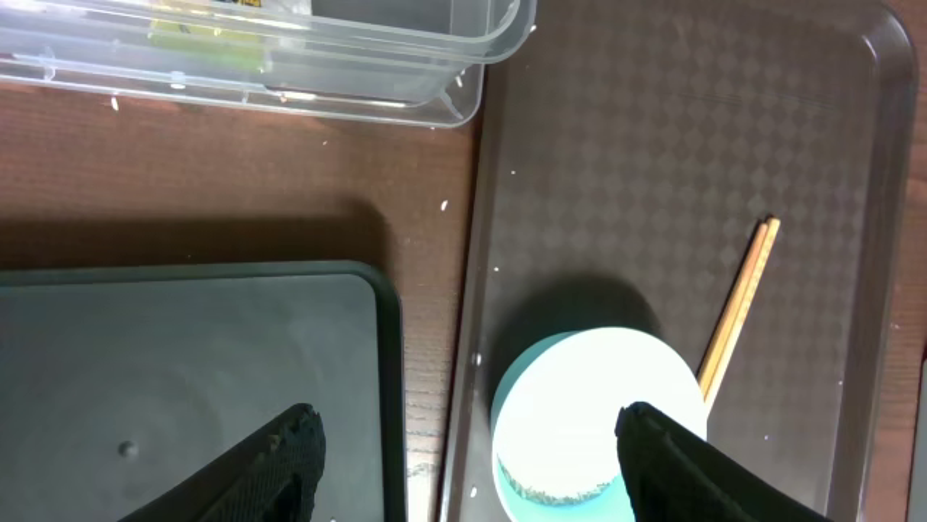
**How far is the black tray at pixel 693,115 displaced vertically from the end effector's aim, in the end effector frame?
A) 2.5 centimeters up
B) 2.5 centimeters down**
A

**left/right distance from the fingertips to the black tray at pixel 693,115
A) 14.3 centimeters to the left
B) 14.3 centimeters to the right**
B

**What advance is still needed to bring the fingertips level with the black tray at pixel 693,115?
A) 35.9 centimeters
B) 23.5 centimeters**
B

